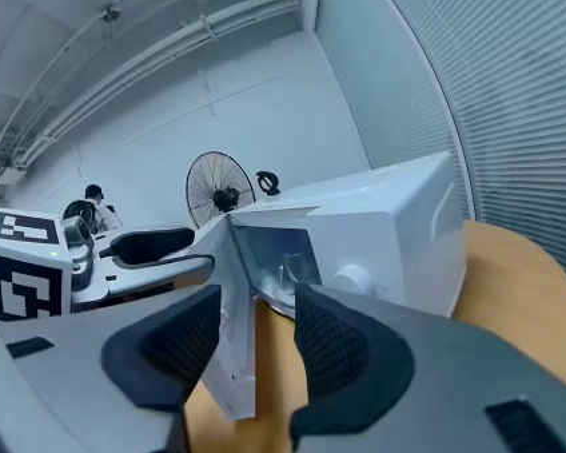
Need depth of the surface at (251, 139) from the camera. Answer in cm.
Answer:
187.2 centimetres
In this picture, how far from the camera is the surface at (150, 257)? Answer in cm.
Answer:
20.3 centimetres
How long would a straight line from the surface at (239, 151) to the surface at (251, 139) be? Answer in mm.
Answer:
175 millimetres
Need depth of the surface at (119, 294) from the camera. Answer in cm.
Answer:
13.2 centimetres
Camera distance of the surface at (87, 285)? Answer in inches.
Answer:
4.7 inches
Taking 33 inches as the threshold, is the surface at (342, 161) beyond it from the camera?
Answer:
yes
